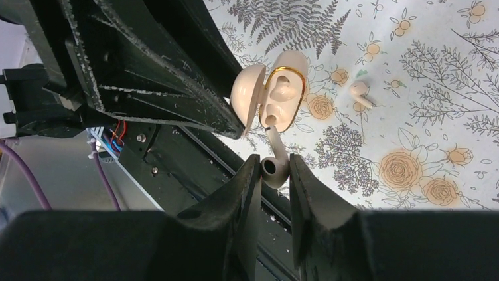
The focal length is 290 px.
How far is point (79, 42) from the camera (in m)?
0.125
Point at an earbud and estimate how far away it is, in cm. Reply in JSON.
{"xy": [273, 165], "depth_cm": 13.8}
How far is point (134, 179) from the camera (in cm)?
46.8
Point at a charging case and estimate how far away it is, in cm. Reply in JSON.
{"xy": [277, 96], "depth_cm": 17.6}
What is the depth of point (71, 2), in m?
0.112
